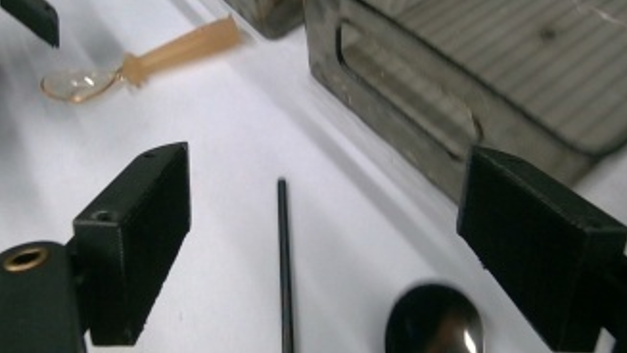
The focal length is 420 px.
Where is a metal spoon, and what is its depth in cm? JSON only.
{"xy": [436, 330], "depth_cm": 15.1}
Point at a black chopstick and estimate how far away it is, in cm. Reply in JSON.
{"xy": [282, 273], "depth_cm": 18.7}
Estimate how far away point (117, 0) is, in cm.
33.4
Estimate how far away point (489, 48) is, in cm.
25.1
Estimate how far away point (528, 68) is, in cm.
23.9
